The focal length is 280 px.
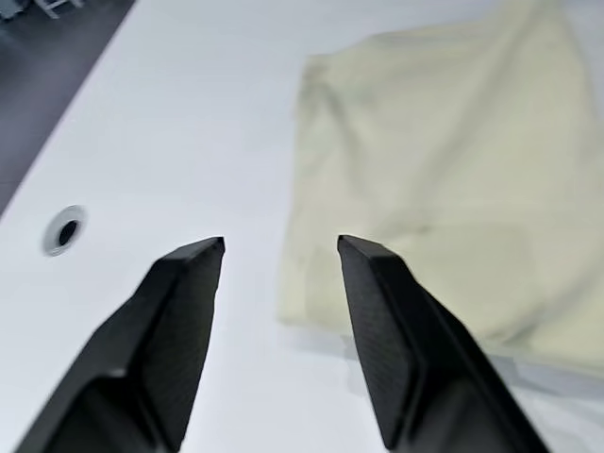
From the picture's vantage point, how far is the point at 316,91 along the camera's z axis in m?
0.263

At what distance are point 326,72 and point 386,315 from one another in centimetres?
27.3

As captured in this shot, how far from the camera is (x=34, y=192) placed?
36.4 cm

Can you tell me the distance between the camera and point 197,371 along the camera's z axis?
0.076 meters

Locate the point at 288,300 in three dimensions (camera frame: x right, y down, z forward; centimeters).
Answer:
(-0.9, 3.7, 17.6)

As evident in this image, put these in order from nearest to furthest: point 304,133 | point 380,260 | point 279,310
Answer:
point 380,260, point 279,310, point 304,133

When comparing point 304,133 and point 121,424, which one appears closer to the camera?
point 121,424

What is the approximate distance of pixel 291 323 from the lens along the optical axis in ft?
0.557

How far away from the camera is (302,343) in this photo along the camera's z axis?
0.163 m

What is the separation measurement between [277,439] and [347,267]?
112 millimetres

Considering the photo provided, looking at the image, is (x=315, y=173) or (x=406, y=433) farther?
(x=315, y=173)

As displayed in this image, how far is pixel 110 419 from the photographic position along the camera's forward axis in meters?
0.050

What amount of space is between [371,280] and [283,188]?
0.543 ft

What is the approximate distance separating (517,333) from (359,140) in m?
0.157

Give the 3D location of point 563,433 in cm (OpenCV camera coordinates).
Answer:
(11.0, 8.2, 11.8)

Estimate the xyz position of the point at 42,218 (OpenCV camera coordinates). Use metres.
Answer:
(-0.299, -0.026, 0.327)

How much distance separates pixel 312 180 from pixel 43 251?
11.57 inches

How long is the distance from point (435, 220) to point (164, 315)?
6.07 inches

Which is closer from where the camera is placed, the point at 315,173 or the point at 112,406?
the point at 112,406

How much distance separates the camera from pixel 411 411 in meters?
0.057

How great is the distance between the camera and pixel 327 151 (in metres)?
0.224

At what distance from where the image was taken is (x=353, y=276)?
0.084 meters

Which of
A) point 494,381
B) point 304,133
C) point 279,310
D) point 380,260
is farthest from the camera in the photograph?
point 304,133
